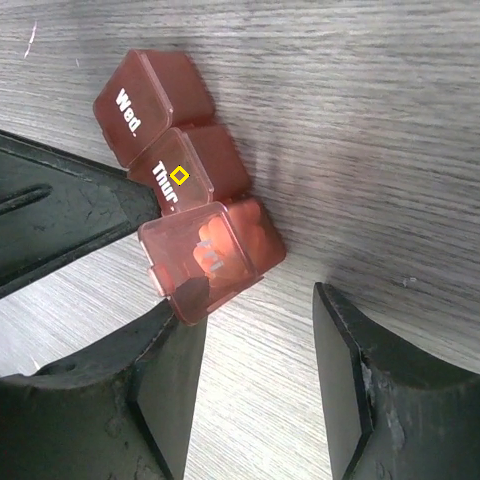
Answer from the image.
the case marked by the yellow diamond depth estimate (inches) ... 5.7
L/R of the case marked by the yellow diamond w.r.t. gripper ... left
